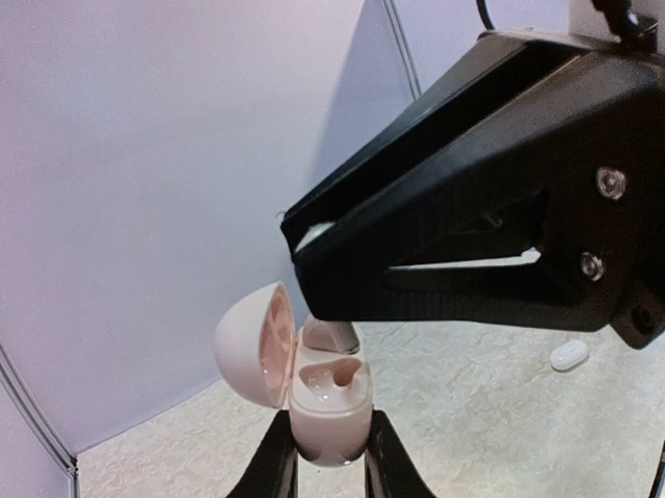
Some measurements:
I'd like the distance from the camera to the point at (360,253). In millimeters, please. Around 61 mm.
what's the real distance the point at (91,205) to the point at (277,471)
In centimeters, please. Around 63.3 cm.
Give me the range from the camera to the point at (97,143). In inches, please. Around 20.7 in.
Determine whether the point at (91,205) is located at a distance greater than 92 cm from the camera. Nope.
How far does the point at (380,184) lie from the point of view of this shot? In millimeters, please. Around 75 mm.
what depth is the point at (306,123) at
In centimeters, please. Around 78.2 cm.
